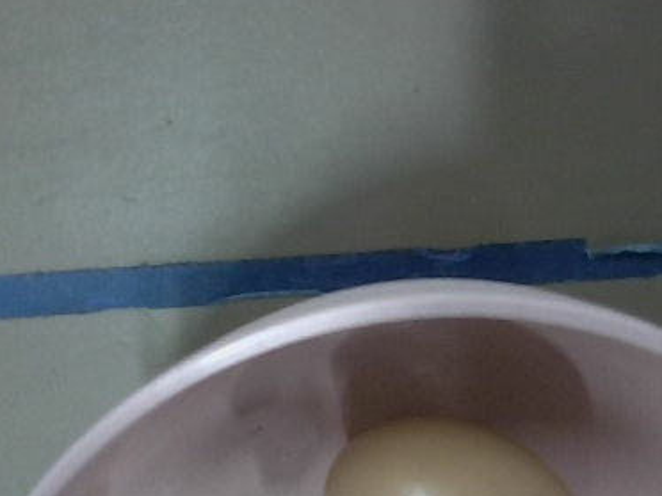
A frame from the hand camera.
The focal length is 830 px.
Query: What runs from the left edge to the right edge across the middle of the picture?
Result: It is a strip of tape stuck to the flat surface.
Query: Less than 300 millimetres between the lens and the spot at (93, 93)?
Result: yes
Query: Estimate the camera's range to the pink bowl at pixel (650, 404). (Unit: millimetres) Use a full sentence.
Result: From the lens, the pink bowl at pixel (650, 404) is about 165 millimetres away.
Query: Of the spot at (468, 411) and the spot at (84, 461), which is a longer way from the camera? Use a full sentence.
Result: Ranking the spot at (468, 411) and the spot at (84, 461) by depth, the farther comes out as the spot at (468, 411).
Query: How far does the camera sit from the spot at (419, 448) in millimetres? Use a full sentence.
Result: From the lens, the spot at (419, 448) is about 159 millimetres away.
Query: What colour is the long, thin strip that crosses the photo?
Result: Blue
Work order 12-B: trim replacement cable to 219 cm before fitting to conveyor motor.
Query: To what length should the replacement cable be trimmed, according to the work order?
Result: 219 cm
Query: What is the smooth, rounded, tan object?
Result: An egg, by the look of it
